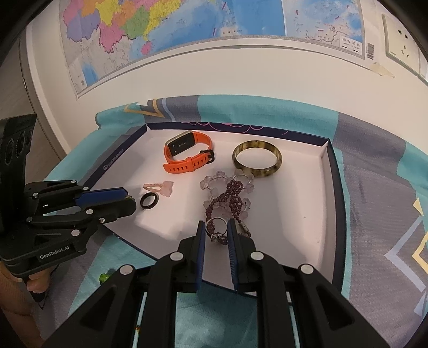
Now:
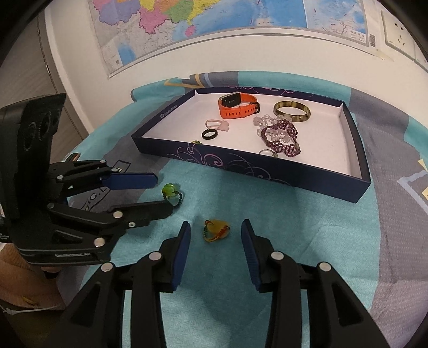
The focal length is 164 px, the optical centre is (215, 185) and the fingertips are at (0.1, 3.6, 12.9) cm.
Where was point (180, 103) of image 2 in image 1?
[127, 146]
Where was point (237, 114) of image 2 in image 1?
[183, 169]
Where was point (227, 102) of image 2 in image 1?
[176, 147]
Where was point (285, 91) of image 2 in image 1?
[251, 127]
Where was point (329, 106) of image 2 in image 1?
[308, 146]
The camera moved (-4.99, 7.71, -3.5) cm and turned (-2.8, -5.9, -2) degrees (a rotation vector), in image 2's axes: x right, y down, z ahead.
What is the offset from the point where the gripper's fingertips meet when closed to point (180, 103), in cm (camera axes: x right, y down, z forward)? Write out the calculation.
In image 1: (127, 146)
Lens distortion: too large to triangulate
Estimated depth ≈ 28.7 cm
Right of the camera ≈ -6.9 cm
Down from the camera ≈ -15.9 cm
Offset = (right, down, depth) - fingertips = (-6.9, -15.9, 28.7) - (0.1, 3.6, 12.9) = (-7.0, -19.5, 15.8) cm
Between the fingers? no
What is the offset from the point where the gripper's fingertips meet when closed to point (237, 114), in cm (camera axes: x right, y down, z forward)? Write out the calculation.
In image 1: (183, 169)
Lens distortion: too large to triangulate
Estimated depth ≈ 23.2 cm
Right of the camera ≈ 3.3 cm
Down from the camera ≈ -10.7 cm
Offset = (right, down, depth) - fingertips = (3.3, -10.7, 23.2) - (0.1, 3.6, 12.9) = (3.2, -14.3, 10.3) cm
Between the fingers? no
